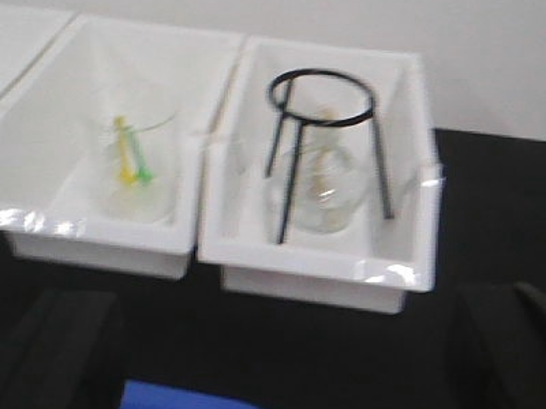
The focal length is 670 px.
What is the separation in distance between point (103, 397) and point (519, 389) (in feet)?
0.186

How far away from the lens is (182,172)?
0.463 metres

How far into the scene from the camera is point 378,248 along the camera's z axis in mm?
549

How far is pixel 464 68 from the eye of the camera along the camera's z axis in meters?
0.659

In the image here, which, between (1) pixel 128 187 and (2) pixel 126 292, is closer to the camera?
(2) pixel 126 292

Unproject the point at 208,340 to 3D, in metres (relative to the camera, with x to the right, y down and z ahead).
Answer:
(-0.045, 0.093, 0.474)

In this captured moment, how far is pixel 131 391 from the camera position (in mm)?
403

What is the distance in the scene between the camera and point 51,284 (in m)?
0.506

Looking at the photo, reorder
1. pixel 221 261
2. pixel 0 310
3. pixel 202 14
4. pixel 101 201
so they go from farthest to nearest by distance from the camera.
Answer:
1. pixel 202 14
2. pixel 101 201
3. pixel 0 310
4. pixel 221 261

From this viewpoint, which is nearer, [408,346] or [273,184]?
[408,346]

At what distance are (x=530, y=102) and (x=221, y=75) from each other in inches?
12.90

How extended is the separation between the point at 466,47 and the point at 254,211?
27.0 cm

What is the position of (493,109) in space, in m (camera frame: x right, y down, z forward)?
(0.226, -0.097, 0.684)

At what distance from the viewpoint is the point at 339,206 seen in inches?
21.30

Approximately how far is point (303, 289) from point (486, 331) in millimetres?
400

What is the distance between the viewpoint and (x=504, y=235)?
0.576 meters

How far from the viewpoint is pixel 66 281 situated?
509 millimetres

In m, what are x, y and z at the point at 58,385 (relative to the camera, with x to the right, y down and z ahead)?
(-0.026, 0.022, 0.086)

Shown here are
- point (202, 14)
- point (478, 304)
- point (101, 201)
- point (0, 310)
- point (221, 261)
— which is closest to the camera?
point (478, 304)

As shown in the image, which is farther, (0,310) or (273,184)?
(273,184)

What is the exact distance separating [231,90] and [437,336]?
0.785ft

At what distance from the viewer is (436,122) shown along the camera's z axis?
2.307 feet

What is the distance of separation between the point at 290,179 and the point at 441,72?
263mm
